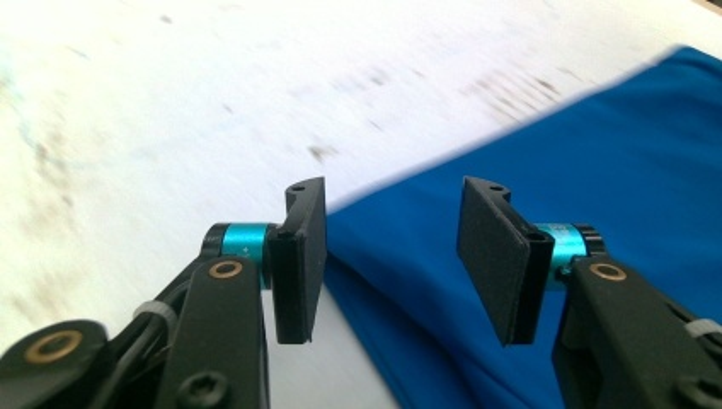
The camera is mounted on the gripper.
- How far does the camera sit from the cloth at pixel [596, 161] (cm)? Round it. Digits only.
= 22
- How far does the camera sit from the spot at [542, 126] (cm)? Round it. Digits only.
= 23
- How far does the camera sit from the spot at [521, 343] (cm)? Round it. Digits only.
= 8
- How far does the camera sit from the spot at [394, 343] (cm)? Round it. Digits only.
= 14
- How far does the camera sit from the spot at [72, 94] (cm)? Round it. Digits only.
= 20
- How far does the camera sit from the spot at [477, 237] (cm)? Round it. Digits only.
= 10
